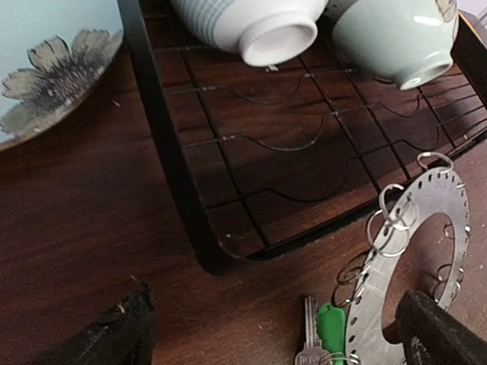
* **the pale blue plate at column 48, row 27 lateral displacement from the jaws (mm; use signs: + is left):** 172
* **pre-approach fingertip alignment for the green-tagged key (mm; positive means left and down):** (-31, 61)
* **Cam view up-or-down from the gripper axis for the pale blue plate:** up
* **the pale blue plate depth along approach from the fingertips (mm):** 133
* **the green-tagged key distance along gripper axis (mm):** 40
